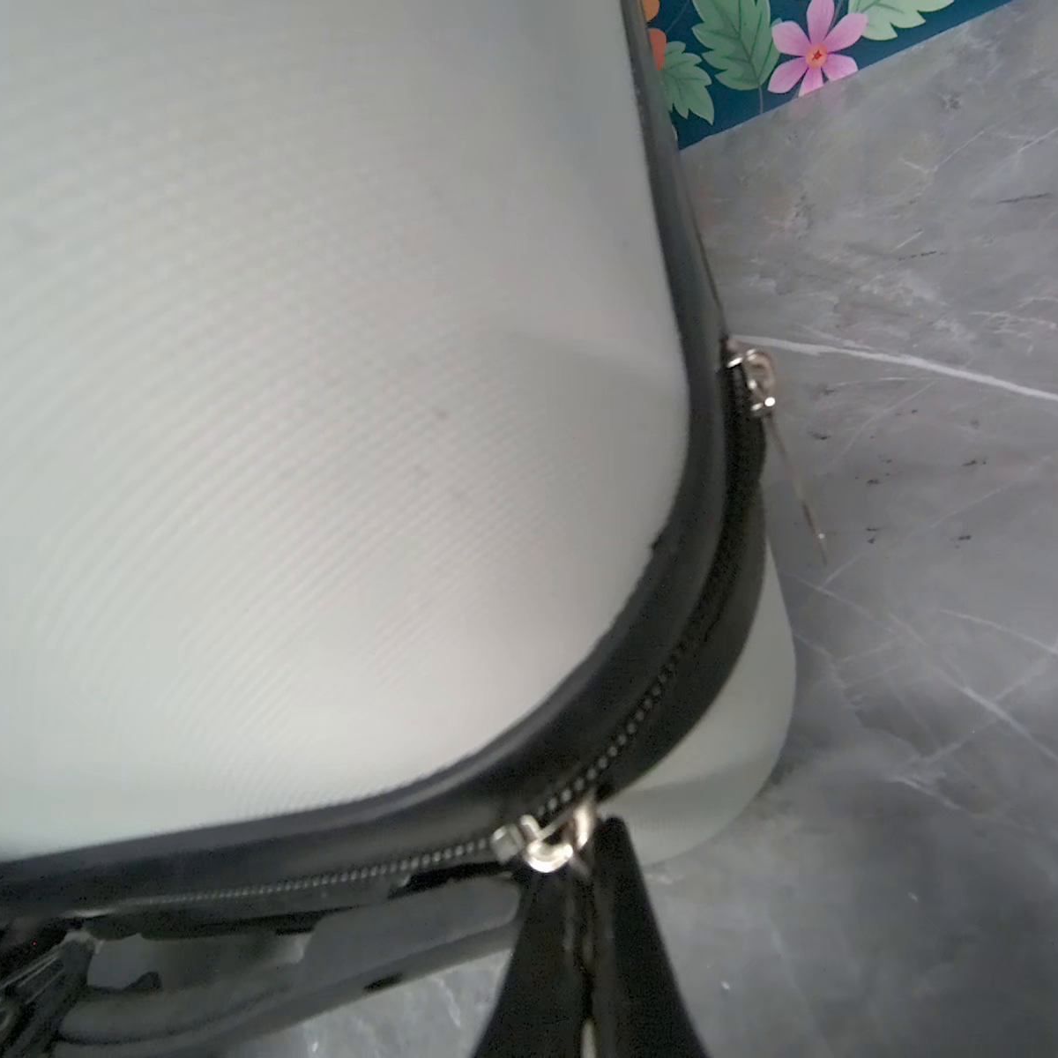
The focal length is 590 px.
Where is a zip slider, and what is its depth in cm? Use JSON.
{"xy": [547, 846], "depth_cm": 8.0}
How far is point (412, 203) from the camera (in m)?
0.05
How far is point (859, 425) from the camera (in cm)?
21.9
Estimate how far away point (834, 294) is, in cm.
26.5
